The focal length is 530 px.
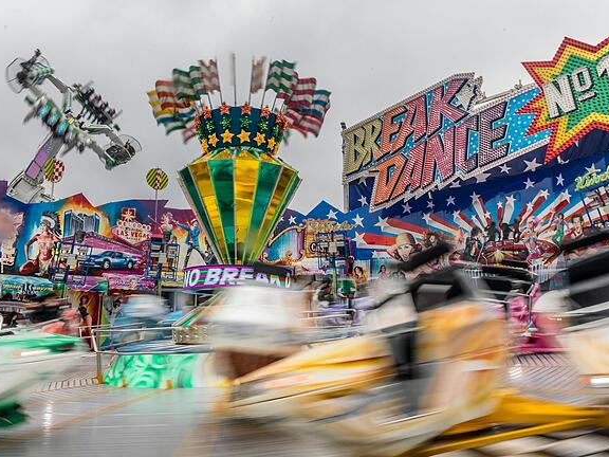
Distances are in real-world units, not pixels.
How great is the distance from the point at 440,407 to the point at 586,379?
3.25ft

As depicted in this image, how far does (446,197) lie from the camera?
23839 millimetres

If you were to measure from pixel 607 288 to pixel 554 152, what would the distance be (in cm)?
1790

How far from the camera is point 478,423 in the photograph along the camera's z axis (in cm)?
311

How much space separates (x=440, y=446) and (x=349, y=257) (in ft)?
76.3

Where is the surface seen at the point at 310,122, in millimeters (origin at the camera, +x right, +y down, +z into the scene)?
(183, -3548, 17851)

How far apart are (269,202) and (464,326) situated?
519 inches

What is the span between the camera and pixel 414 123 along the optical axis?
2560 centimetres

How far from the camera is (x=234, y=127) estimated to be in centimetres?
1622

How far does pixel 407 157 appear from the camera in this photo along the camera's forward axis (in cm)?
2477

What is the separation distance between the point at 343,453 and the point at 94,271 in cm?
2561

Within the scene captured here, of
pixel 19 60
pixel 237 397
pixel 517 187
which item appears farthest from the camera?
pixel 19 60

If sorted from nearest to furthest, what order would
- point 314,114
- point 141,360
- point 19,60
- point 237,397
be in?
point 237,397 < point 141,360 < point 314,114 < point 19,60

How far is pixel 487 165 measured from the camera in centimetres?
2185

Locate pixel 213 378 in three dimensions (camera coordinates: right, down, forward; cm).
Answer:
(-145, 237, 838)

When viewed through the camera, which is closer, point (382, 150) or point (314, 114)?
point (314, 114)

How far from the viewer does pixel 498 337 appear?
3.21m

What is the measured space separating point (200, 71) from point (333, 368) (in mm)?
15709

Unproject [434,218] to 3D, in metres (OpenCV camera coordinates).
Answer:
(5.76, -0.45, 24.17)

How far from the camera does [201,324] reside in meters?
9.81

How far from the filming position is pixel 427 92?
25250mm

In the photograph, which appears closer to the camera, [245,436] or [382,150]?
[245,436]

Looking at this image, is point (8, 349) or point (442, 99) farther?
point (442, 99)
